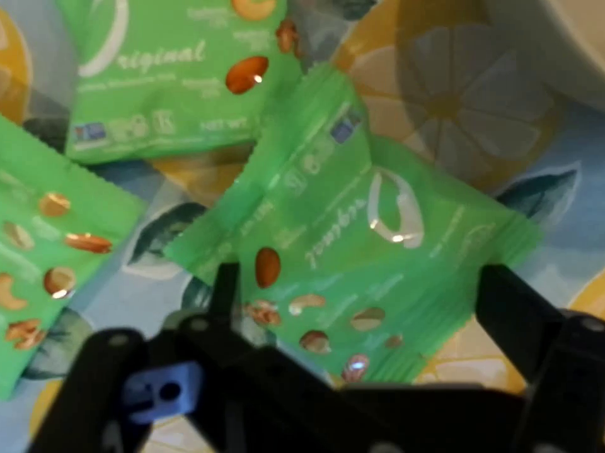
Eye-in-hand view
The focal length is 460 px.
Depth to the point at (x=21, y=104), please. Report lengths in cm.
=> I'd estimate 15.8 cm.
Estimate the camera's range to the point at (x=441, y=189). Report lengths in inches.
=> The camera is 6.0 in from the point at (x=441, y=189).
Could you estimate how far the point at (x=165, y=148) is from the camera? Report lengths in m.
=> Close to 0.147 m.
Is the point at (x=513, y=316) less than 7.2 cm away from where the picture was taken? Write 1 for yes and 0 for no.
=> 0
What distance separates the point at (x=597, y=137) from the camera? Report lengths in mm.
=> It's roughly 167 mm from the lens.
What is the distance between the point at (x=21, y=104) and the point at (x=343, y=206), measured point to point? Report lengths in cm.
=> ~11.8 cm
